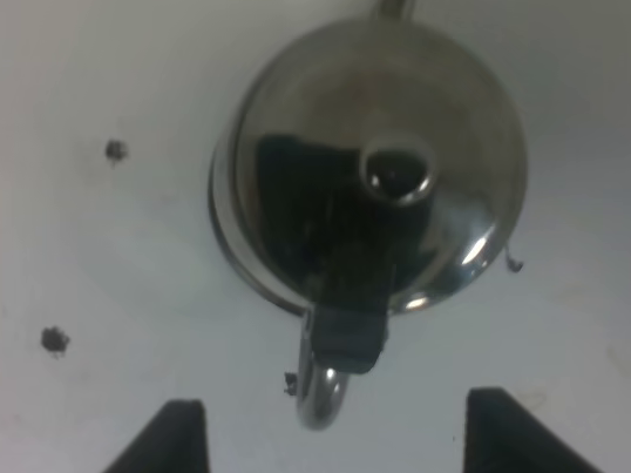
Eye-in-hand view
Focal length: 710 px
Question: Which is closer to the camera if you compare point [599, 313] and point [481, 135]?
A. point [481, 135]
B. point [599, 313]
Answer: A

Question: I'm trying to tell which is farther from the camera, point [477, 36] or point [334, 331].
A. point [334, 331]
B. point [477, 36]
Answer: B

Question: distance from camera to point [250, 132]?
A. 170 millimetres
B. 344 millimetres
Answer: A

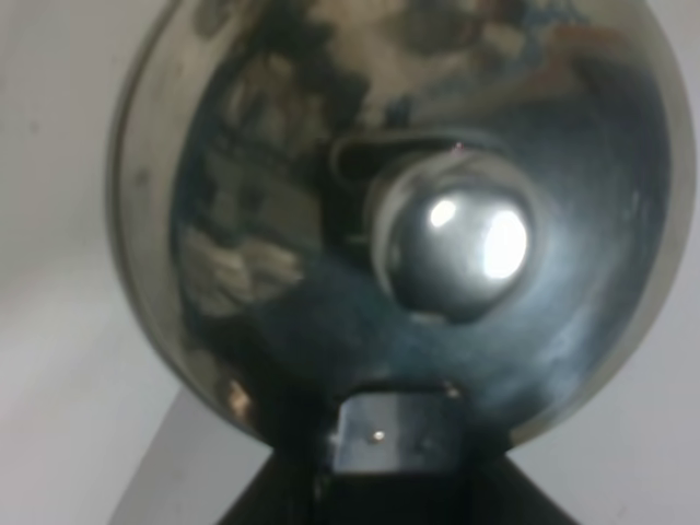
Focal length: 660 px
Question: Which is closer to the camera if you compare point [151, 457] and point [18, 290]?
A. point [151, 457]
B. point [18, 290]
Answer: B

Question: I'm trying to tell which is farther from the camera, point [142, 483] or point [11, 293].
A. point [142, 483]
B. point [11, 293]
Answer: A

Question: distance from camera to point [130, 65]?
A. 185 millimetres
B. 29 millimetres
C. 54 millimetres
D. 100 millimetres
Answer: A

